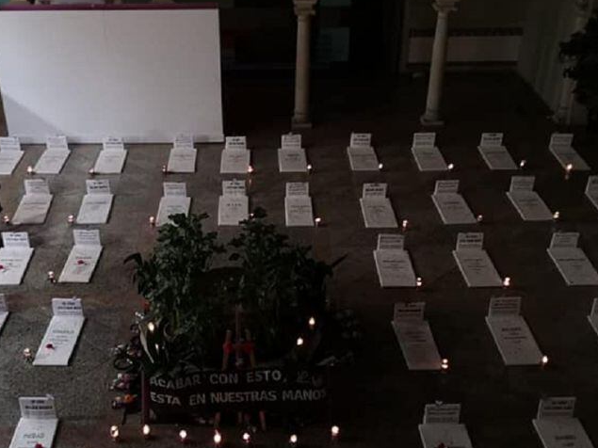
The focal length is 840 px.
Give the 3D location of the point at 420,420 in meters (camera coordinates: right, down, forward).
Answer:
(1.40, 2.27, 9.79)

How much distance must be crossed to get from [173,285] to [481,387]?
13.0 ft

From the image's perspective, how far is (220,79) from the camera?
54.1 feet

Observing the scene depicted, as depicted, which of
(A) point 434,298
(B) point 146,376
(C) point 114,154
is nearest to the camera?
(B) point 146,376

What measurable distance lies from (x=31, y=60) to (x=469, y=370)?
413 inches

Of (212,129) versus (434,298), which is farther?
(212,129)

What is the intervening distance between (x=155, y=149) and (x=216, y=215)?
327 cm

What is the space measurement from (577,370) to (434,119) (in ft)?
26.9

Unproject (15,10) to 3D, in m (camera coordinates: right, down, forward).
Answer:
(-5.36, -4.03, 15.74)

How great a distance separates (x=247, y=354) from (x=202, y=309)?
28.5 inches

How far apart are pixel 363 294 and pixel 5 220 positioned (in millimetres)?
6174

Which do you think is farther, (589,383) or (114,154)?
(114,154)

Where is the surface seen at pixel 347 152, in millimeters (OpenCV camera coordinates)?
(939, -1392, 16449)

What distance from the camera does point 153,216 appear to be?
46.0 feet

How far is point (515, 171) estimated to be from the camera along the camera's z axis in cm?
1583

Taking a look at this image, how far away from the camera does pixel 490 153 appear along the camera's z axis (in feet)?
53.7

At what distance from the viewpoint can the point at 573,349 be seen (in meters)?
11.0

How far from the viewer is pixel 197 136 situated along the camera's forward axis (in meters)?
16.9

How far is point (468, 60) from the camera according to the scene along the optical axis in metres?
21.0

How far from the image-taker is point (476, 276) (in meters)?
12.5

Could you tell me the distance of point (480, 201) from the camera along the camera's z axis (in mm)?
14700

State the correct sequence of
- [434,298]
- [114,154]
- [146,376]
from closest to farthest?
[146,376]
[434,298]
[114,154]

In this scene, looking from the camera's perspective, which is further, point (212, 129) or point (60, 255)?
point (212, 129)
